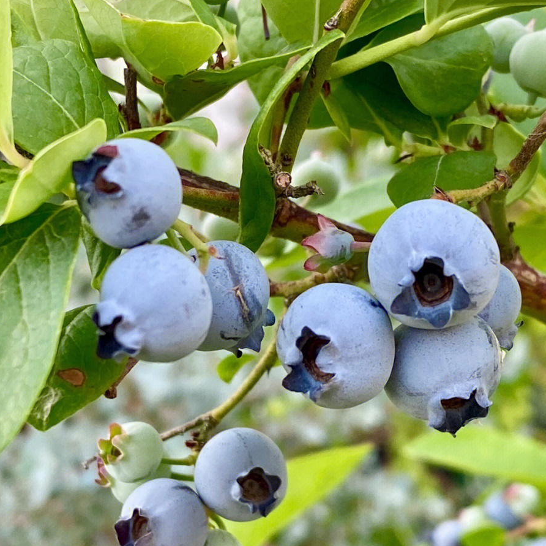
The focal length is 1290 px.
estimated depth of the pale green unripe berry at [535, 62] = 198 millimeters
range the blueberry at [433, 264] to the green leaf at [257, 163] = 30 millimeters
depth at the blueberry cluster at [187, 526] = 181 millimeters
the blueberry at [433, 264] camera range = 159 millimeters
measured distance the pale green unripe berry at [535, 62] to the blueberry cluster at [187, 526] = 88 millimeters
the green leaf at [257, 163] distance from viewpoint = 173 millimeters
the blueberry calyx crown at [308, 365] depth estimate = 163 millimeters
